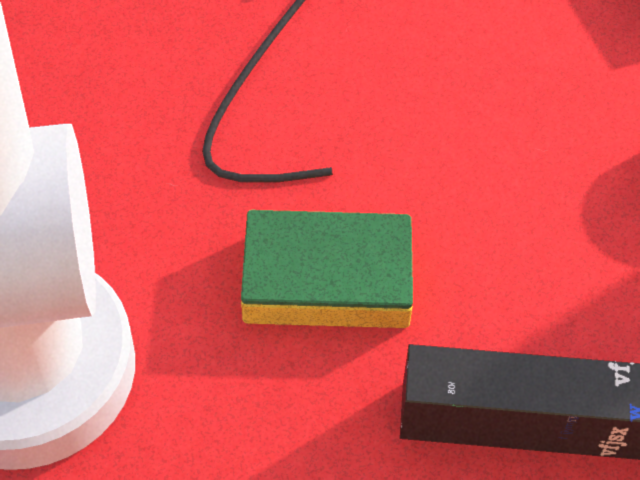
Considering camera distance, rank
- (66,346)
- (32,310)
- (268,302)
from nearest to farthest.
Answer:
(32,310) < (66,346) < (268,302)

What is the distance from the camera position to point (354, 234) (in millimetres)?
796

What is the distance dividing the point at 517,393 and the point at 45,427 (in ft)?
0.883

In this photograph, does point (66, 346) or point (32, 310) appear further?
point (66, 346)

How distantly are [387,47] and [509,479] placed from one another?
348mm

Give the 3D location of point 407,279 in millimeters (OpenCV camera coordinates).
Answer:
(54, 25, 777)

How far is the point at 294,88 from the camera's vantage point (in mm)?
904

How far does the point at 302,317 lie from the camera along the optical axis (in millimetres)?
783

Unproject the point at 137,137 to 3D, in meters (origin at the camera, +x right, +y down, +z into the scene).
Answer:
(-0.128, -0.072, 0.876)

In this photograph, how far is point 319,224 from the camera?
800 millimetres

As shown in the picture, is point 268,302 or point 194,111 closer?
point 268,302

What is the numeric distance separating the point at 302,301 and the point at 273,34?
0.248 meters

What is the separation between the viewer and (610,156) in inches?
34.36

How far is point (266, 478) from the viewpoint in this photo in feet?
2.407

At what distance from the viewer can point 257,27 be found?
0.937 m

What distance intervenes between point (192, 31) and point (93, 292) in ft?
1.062

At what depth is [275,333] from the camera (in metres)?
0.789

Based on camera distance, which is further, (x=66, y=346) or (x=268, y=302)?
(x=268, y=302)

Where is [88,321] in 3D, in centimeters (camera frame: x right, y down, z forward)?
(-13.9, 4.9, 75.2)

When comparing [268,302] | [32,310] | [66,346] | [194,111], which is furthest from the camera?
[194,111]

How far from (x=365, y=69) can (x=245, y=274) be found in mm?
216

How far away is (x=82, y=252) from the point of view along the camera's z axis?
0.633 m

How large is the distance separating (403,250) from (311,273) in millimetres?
61
